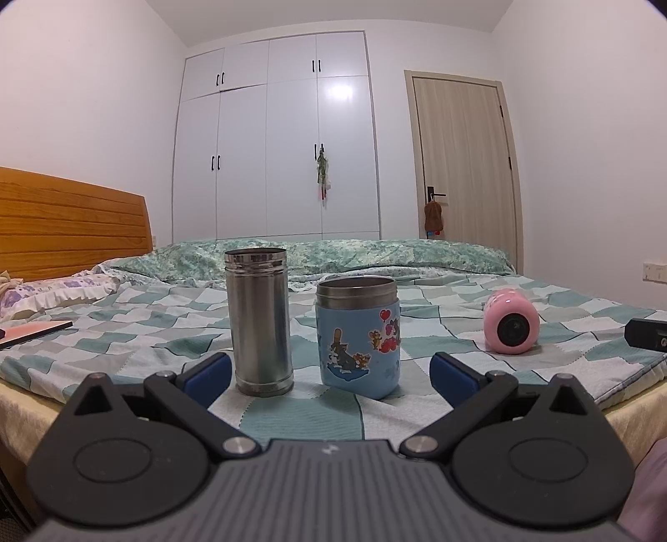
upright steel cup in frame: yes
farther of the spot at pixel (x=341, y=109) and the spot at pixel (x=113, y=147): the spot at pixel (x=341, y=109)
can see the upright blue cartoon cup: yes
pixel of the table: can't see any table
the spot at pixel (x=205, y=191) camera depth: 2.33 meters
